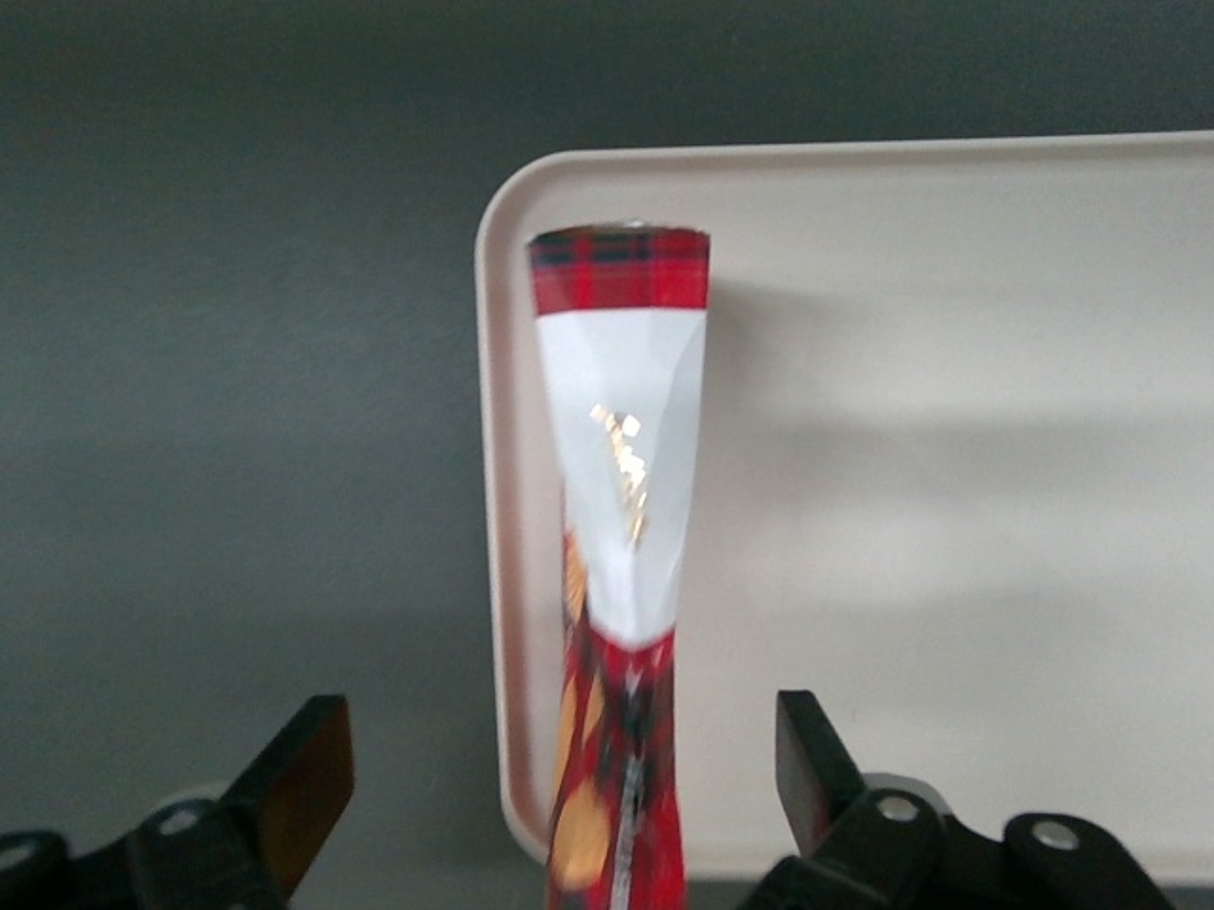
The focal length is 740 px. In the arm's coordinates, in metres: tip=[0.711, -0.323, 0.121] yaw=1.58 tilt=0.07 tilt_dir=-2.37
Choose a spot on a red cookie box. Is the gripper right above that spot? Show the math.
Red cookie box: at (621, 569)
Spot straight below the gripper: (564, 674)
Offset right in the image ≈ 0.014 m
Offset up in the image ≈ 0.029 m
Image right, in the arm's axes = (cos(yaw), sin(yaw)) = (cos(1.58), sin(1.58)) = (-0.009, 1.000)
Image up, in the arm's axes = (-sin(yaw), cos(yaw)) = (-1.000, -0.009)
Move = offset right × image right + offset up × image up = 0.014 × (-0.009, 1.000) + 0.029 × (-1.000, -0.009) = (-0.029, 0.014) m
Goal = tip + move = (0.711, -0.323) + (-0.029, 0.014) = (0.682, -0.309) m
Distance to move = √((-0.029)² + 0.014²) = 0.032 m
Lined up (within 0.02 m)? 0.032 ≥ 0.02, so no
